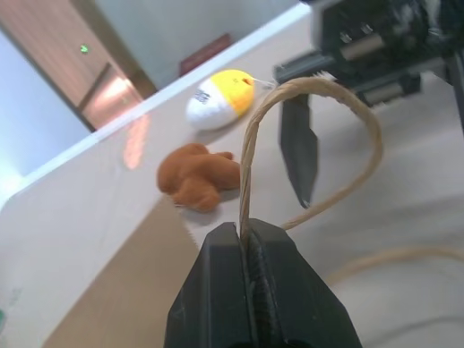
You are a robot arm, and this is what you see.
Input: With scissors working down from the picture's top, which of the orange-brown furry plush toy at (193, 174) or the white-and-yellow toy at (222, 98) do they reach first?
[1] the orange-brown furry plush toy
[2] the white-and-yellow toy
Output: [2] the white-and-yellow toy
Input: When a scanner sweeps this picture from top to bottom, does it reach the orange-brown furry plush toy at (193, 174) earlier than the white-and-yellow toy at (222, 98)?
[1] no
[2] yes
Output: [1] no
